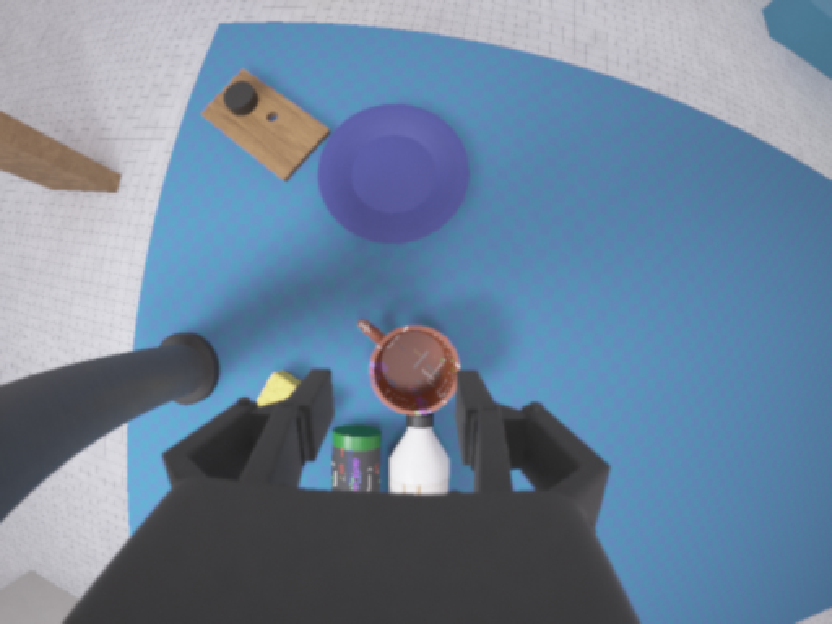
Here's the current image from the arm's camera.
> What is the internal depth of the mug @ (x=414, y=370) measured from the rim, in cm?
7.7 cm
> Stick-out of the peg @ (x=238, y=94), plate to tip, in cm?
2.3 cm
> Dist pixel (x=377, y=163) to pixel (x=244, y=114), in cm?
18.9 cm
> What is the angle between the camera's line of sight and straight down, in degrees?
2°
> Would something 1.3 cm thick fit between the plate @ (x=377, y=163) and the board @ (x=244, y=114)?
no
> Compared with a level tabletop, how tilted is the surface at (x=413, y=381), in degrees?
0°
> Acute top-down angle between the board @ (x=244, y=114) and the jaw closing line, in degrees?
39°
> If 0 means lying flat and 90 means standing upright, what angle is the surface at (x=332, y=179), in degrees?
14°
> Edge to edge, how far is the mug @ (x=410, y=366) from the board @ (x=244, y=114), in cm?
19.6 cm
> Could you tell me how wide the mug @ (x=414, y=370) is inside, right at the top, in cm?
7.9 cm
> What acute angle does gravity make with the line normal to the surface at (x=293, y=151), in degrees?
1°
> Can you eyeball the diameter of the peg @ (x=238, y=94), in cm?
4.2 cm
